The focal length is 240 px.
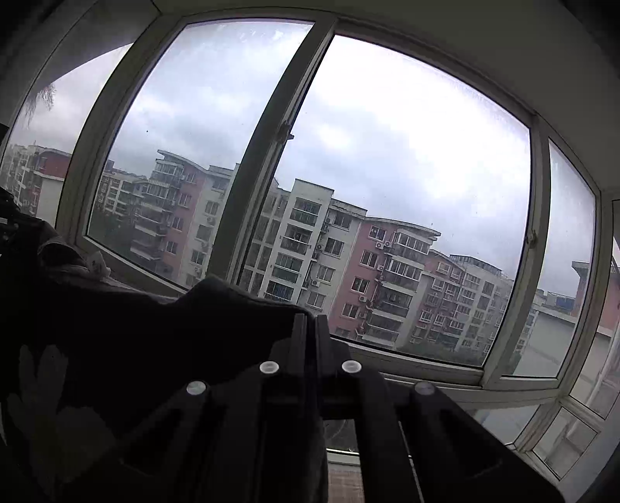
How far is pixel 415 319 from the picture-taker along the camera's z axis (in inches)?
23.04

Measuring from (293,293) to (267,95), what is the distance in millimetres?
542

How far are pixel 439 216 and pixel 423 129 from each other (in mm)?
257

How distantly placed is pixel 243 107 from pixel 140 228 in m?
0.446

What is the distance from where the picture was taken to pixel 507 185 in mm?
559

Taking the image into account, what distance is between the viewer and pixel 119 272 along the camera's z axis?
1.723 feet

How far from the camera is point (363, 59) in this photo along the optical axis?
0.539 m

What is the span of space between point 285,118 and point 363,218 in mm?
322

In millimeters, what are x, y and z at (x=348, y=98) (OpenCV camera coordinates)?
(102, -441, 549)

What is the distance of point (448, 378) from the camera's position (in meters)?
0.562

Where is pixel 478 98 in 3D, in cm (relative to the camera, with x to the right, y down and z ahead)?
(58.9, -56.2, 53.9)

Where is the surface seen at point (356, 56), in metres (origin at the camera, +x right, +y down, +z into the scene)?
(0.141, -0.632, 0.539)

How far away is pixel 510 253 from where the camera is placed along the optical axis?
0.575 metres

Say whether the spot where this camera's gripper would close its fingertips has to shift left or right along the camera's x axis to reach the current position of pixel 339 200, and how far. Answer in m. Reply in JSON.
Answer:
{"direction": "right", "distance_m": 0.068}

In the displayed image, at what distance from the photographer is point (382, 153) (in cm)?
55.8

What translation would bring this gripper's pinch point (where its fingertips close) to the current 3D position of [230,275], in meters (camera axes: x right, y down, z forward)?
(-0.193, 0.005, 0.417)

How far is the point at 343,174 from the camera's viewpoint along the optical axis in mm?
563

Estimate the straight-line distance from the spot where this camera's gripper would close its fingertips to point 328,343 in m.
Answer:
0.031

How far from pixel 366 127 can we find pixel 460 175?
30.4cm

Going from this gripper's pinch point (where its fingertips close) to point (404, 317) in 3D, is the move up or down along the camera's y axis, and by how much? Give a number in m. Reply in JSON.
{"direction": "down", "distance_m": 0.122}

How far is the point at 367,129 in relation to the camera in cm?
55.4

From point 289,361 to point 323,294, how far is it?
504 mm
